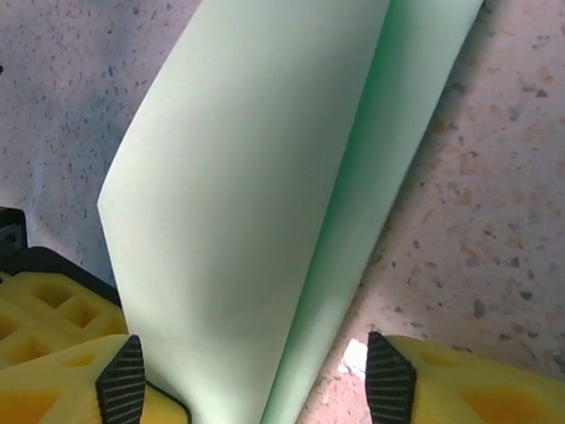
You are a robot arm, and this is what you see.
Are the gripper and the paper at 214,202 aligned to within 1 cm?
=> No
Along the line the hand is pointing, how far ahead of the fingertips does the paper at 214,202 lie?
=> Approximately 0.017 m.
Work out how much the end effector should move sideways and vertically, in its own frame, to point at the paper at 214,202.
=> 0.008 m left; 0.025 m up.
